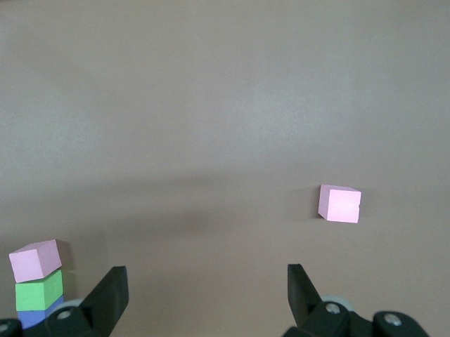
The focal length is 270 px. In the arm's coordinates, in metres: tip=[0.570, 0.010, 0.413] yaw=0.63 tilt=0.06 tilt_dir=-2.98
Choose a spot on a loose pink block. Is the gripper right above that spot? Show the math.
Loose pink block: at (339, 203)
Spot straight below the gripper: (231, 180)
Gap right in the picture ≈ 0.210 m
Gap up in the picture ≈ -0.042 m
Picture right, in the arm's axes = (cos(yaw), sin(yaw)) = (cos(0.63), sin(0.63)) = (0.808, 0.589)
Picture up, in the arm's axes = (-sin(yaw), cos(yaw)) = (-0.589, 0.808)
Move = gap right × picture right + gap up × picture up = 0.210 × (0.808, 0.589) + (-0.042) × (-0.589, 0.808) = (0.194, 0.090) m
Target = tip + move = (0.570, 0.010) + (0.194, 0.090) = (0.764, 0.100) m
Length of the move = √(0.194² + 0.090²) = 0.214 m
Lined up (within 0.02 m)? 0.214 ≥ 0.02, so no
